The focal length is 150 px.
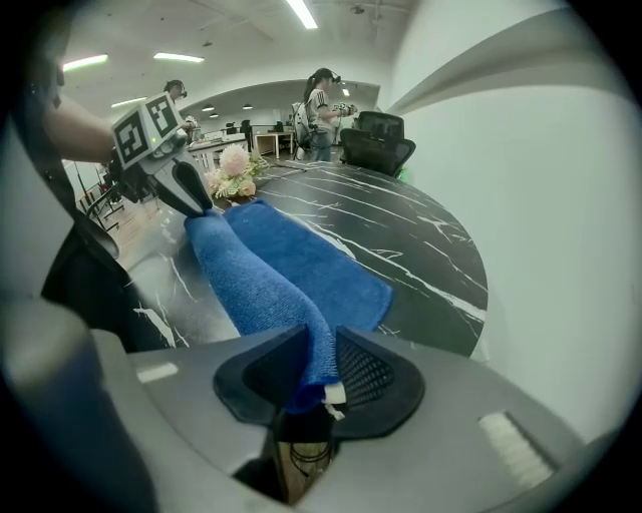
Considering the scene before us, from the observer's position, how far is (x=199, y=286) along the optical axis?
0.14m

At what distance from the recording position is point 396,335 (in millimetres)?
125

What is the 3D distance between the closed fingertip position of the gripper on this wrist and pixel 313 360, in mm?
36

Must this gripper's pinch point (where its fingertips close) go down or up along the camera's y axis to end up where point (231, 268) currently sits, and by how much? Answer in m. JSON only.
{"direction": "up", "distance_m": 0.037}

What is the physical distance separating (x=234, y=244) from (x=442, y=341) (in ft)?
0.82

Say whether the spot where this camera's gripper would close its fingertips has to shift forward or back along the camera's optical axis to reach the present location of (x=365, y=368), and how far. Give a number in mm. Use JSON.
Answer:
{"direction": "back", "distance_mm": 32}

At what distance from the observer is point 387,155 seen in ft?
2.99

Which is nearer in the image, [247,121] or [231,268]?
[231,268]

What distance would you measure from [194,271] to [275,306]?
5.04 inches

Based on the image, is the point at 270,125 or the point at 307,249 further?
the point at 270,125

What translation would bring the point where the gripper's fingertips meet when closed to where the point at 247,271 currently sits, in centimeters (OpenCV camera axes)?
(-7.0, -3.4, 3.4)

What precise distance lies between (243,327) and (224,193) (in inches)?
11.29

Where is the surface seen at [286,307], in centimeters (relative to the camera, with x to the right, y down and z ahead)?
(-3.4, 4.8, 12.6)

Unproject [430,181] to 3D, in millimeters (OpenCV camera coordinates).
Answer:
(844, -561, 994)

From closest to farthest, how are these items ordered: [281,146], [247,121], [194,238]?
[194,238] → [247,121] → [281,146]

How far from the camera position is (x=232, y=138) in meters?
1.61

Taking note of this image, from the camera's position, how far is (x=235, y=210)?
25.7cm

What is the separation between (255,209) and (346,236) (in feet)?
0.58

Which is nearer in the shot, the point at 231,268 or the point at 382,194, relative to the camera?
the point at 231,268

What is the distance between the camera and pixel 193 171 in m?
0.20

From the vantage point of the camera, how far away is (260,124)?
3.40m

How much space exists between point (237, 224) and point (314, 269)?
0.511 feet

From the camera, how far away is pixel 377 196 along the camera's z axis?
36.4 centimetres

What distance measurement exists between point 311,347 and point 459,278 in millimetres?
231

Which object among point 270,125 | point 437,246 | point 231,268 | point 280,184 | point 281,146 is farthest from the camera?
point 281,146

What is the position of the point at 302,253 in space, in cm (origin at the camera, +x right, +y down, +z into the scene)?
(-2.9, 0.2, 19.1)

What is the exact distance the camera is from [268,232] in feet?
0.71
